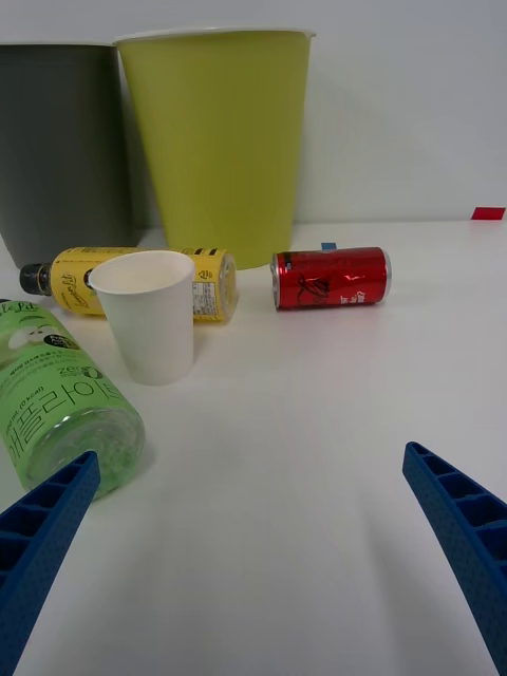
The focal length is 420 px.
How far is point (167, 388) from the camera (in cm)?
30.6
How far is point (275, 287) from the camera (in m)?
0.39
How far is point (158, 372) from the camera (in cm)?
30.2
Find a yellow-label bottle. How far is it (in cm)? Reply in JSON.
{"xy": [216, 276], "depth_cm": 34.7}
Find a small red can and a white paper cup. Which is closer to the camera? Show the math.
Small red can: pixel (340, 276), depth: about 37.2 cm
White paper cup: pixel (150, 308), depth: about 26.4 cm
Comparison: 26.4 < 37.2
Closer to the camera: white paper cup
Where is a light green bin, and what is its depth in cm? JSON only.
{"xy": [221, 134], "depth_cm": 39.8}
